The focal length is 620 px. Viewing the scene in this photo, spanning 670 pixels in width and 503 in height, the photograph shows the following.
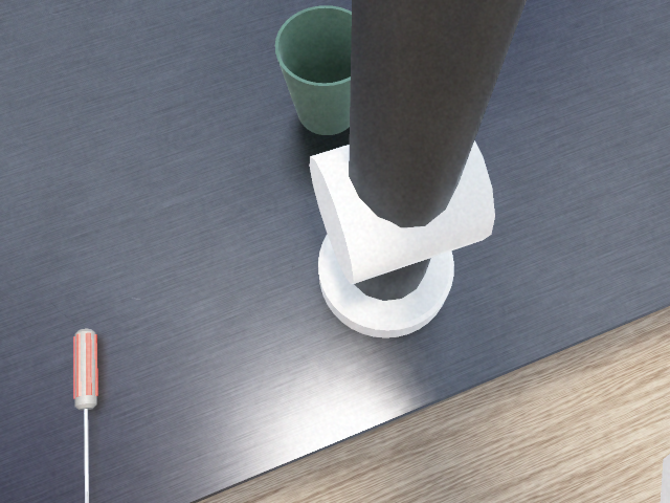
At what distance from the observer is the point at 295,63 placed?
61.3cm

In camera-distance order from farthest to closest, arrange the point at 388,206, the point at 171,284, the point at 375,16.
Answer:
the point at 171,284, the point at 388,206, the point at 375,16

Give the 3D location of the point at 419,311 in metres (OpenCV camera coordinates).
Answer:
(0.073, 0.052, 0.536)

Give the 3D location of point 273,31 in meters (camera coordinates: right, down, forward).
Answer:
(-0.068, -0.245, 0.693)

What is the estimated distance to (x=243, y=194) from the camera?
2.030 feet

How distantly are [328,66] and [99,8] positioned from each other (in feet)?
0.930

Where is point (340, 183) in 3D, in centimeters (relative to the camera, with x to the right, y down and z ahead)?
(0.4, -4.2, 39.0)

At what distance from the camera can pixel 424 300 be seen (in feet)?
1.771

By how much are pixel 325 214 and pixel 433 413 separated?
2.943 feet

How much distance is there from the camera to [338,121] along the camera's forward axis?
0.615 metres

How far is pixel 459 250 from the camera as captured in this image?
594 millimetres

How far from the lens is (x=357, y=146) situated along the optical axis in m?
0.339

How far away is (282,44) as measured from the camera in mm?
573

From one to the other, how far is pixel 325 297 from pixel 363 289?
45 millimetres

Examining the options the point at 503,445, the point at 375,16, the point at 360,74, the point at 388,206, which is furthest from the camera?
the point at 503,445

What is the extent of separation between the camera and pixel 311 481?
1.204 metres

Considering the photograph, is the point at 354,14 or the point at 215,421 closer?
the point at 354,14

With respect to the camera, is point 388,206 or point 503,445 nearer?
point 388,206

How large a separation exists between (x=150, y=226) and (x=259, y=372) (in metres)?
0.182

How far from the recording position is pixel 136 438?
53.4 centimetres

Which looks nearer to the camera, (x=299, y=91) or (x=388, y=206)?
(x=388, y=206)

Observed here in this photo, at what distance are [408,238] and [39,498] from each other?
0.382m

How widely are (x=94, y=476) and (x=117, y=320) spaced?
13.5 cm
